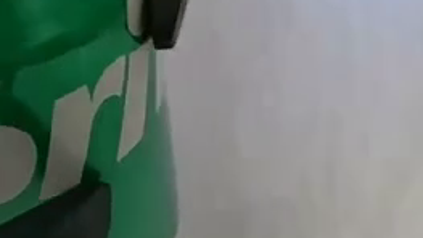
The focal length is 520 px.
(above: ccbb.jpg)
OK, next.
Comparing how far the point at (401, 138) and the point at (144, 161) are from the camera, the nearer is the point at (144, 161).
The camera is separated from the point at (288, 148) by 19.8 centimetres.
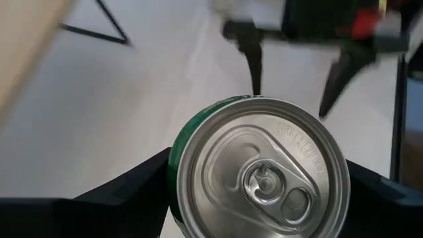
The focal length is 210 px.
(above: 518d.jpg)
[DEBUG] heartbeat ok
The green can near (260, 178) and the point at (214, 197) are 1.7 centimetres apart.
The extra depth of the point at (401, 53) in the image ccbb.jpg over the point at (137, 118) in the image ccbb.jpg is 11.7 centimetres.
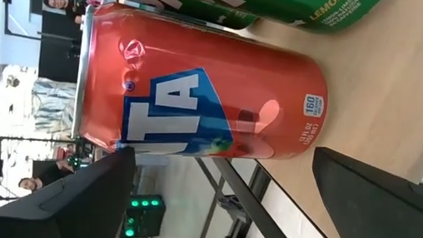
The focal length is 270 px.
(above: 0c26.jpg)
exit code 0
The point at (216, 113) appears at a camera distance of 11.2 centimetres.
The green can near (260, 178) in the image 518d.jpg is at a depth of 7.4 centimetres.
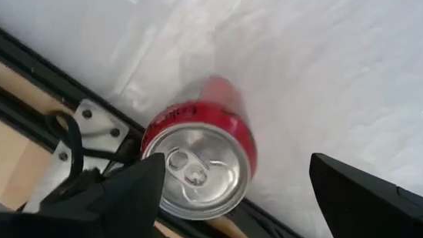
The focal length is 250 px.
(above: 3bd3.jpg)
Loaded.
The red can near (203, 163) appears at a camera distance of 11.5 centimetres.
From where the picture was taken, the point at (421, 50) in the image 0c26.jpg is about 11.1 centimetres away.
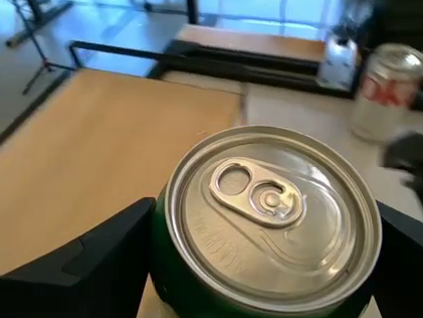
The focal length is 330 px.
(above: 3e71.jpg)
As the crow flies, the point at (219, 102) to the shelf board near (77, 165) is 14.4 centimetres.
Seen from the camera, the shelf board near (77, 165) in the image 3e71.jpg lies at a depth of 27.9 centimetres.
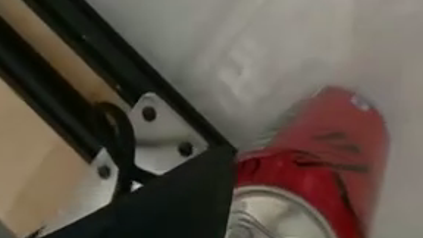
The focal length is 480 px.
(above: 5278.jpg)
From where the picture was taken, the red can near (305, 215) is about 15.1 centimetres away.
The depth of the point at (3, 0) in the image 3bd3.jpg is 20.9 centimetres.
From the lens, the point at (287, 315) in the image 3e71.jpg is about 6.6 centimetres away.
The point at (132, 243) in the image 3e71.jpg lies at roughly 8.6 centimetres from the camera.
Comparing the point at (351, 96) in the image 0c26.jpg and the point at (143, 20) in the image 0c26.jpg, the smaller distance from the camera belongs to the point at (143, 20) in the image 0c26.jpg.
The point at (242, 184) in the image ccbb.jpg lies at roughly 18.8 centimetres from the camera.
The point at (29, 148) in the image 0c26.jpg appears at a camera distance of 389.5 centimetres.
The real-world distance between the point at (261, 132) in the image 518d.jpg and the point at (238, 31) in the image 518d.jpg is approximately 17.1 centimetres.
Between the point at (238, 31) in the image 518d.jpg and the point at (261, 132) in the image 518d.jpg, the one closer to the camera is the point at (261, 132) in the image 518d.jpg.
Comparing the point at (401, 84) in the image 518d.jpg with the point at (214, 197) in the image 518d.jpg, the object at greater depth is the point at (401, 84) in the image 518d.jpg.
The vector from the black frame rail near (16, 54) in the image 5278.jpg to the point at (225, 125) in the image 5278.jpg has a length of 13.8 centimetres.
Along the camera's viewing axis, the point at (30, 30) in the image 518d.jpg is 25.9 centimetres out.
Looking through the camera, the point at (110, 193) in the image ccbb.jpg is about 11.3 centimetres away.
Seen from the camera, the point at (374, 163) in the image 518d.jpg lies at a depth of 34.1 centimetres.
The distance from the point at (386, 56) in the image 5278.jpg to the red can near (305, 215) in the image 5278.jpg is 12.8 centimetres.
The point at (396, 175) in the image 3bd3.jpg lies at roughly 25.3 centimetres from the camera.
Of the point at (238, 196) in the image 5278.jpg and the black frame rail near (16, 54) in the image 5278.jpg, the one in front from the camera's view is the point at (238, 196) in the image 5278.jpg.
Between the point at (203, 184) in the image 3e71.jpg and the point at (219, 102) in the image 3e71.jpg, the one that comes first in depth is the point at (203, 184) in the image 3e71.jpg.
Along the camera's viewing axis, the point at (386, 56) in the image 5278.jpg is 24.2 centimetres out.
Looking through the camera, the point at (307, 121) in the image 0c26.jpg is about 13.4 centimetres away.
